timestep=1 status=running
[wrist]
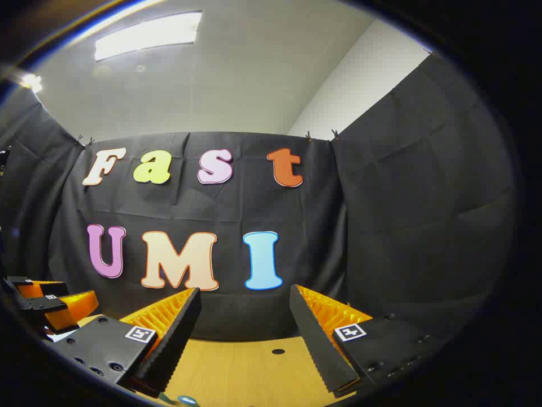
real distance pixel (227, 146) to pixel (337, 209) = 0.773 meters.
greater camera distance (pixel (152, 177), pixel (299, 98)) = Pixel (299, 98).
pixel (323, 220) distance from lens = 0.916 meters.
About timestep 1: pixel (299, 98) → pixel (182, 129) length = 1.901 meters.
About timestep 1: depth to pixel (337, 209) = 0.962 meters.
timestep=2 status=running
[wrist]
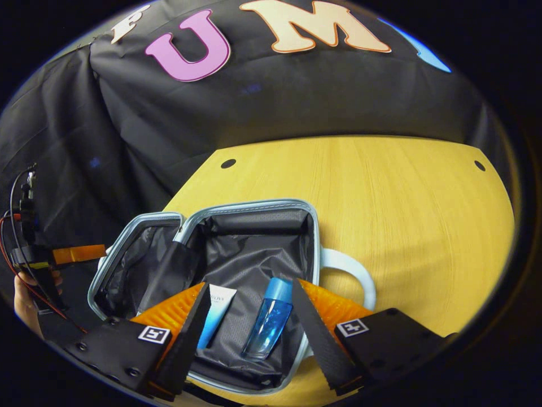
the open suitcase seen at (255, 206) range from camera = 0.294 meters.
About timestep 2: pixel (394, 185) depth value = 0.342 meters.
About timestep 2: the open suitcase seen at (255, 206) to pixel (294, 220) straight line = 0.069 meters.
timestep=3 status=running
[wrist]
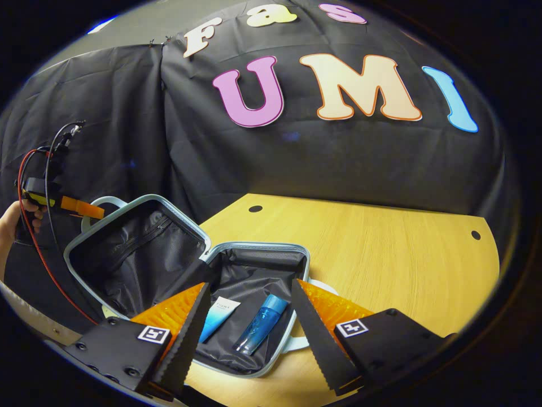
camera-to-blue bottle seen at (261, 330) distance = 0.226 meters.
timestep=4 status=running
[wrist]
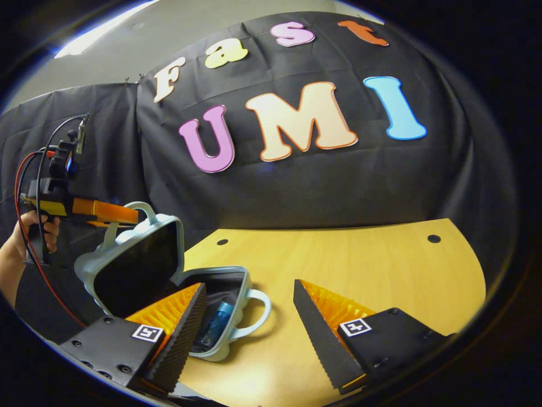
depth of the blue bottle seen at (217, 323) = 0.287 meters.
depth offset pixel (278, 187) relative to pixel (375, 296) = 0.403 meters.
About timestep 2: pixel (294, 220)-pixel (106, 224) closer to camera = Pixel (294, 220).
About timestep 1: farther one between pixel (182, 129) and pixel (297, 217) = Pixel (182, 129).
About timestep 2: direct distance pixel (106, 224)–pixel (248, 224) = 0.747 meters.
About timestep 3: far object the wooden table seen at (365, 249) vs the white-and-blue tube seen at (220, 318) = The wooden table.
